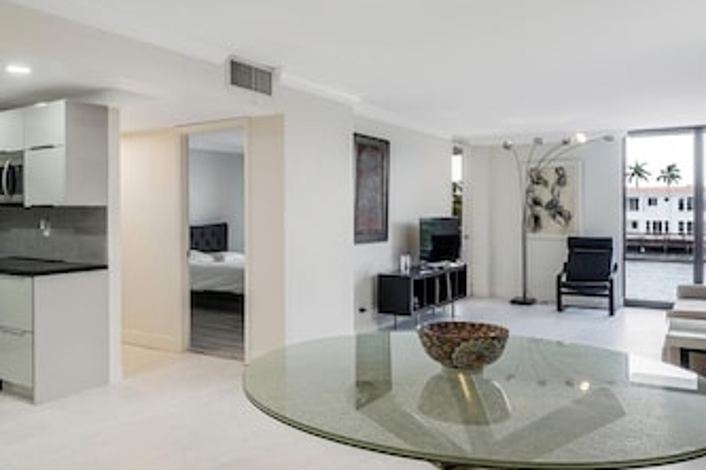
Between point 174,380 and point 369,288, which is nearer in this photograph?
point 174,380

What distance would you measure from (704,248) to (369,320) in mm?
4615

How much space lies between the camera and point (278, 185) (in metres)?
4.87

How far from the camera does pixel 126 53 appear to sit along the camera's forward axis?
3.36 meters

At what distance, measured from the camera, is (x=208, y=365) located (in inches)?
198

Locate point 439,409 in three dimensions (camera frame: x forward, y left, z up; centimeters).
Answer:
(189, -24, -51)

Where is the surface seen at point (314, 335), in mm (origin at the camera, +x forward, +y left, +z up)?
(5262, 339, -833)

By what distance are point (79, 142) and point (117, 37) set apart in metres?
1.20

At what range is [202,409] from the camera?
3922mm

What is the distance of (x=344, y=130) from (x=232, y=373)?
229 cm

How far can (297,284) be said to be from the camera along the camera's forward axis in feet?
16.5

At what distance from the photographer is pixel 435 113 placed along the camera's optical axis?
6.86 m

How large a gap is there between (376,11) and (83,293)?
2682 millimetres

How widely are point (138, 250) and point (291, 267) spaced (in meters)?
1.70

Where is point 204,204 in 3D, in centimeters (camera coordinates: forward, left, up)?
(893, 217, 44)

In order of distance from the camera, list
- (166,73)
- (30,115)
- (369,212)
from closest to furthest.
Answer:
(166,73) → (30,115) → (369,212)

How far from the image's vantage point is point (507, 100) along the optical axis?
6138 mm

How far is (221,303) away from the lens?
7454 mm

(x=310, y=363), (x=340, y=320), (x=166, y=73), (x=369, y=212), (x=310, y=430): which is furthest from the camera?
(x=369, y=212)

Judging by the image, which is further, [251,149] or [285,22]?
[251,149]

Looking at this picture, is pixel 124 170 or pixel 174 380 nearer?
pixel 174 380

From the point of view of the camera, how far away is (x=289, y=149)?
4.86 meters

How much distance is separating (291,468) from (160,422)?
1039mm
